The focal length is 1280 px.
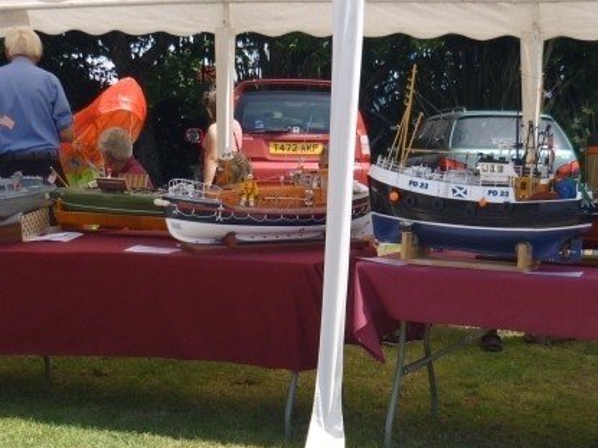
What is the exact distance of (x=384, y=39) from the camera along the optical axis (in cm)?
1537

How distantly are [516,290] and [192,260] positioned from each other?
1561 mm

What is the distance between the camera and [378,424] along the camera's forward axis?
246 inches

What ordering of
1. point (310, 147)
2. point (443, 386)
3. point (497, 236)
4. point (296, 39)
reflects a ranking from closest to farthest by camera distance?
point (497, 236) → point (443, 386) → point (310, 147) → point (296, 39)

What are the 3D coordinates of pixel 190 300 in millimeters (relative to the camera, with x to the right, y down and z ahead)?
(-511, 362, 6086)

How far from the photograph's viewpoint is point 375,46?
15314mm

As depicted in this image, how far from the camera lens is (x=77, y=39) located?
15642mm

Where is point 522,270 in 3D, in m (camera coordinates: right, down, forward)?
(0.96, 0.20, 5.47)

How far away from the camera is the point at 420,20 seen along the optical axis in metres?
9.31

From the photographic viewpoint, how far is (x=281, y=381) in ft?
23.9

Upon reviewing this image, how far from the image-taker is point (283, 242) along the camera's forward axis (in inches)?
245

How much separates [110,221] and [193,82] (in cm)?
857

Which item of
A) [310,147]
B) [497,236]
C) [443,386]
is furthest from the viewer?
[310,147]

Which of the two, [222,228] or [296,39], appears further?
[296,39]

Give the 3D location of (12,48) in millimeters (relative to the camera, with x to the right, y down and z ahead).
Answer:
(-1619, -993, 7315)

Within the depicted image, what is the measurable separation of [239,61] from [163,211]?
28.6 feet

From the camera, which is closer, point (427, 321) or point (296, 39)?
point (427, 321)

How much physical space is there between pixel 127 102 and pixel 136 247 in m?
2.13

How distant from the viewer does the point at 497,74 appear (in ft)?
51.6

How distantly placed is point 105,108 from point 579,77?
29.2ft

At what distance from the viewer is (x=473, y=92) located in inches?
625

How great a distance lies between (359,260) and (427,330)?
2.00 feet

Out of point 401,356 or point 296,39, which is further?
point 296,39
